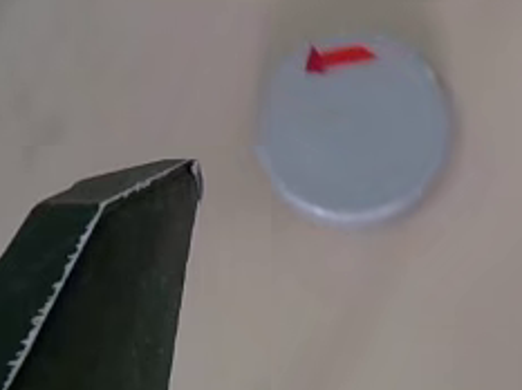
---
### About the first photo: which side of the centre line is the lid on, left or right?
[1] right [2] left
1

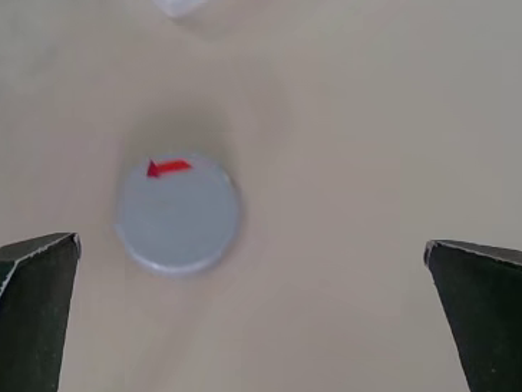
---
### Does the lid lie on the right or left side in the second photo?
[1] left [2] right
1

